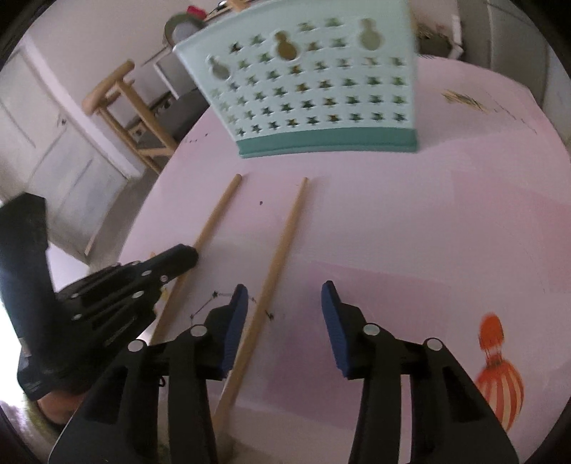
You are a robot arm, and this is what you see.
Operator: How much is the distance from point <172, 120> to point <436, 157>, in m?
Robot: Approximately 0.755 metres.
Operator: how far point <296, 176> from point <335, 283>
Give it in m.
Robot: Approximately 0.100 metres.
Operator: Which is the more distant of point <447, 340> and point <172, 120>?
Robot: Point <172, 120>.
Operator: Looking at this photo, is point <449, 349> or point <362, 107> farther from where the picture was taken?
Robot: Point <362, 107>.
